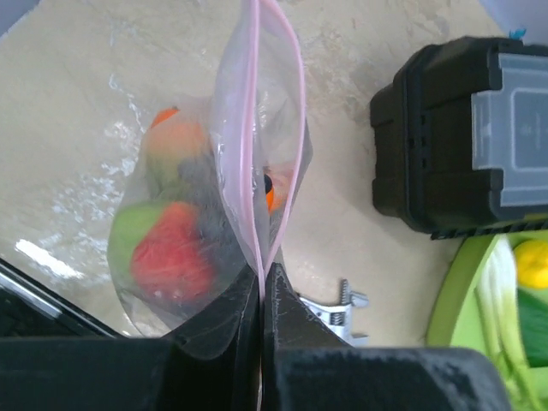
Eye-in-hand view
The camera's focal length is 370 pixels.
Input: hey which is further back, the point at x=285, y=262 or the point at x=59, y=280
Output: Of the pair the point at x=285, y=262 and the point at x=59, y=280, the one farther out is the point at x=285, y=262.
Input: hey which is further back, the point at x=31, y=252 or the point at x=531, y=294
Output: Of the pair the point at x=31, y=252 and the point at x=531, y=294, the one farther out is the point at x=531, y=294.
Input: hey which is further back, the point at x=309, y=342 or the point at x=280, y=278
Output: Of the pair the point at x=309, y=342 and the point at x=280, y=278, the one farther out is the point at x=280, y=278.
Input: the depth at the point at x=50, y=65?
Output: The depth of the point at x=50, y=65 is 41.9 cm.
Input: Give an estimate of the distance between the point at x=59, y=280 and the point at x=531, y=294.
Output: Going straight from the point at x=59, y=280 to the point at x=531, y=294 covers 70.8 cm.
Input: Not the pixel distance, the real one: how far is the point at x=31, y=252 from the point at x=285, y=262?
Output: The estimated distance from the point at x=285, y=262 to the point at x=31, y=252 is 30.0 cm.
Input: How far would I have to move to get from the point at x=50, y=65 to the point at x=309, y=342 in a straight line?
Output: The segment joining the point at x=50, y=65 and the point at x=309, y=342 has a length of 47.0 cm.
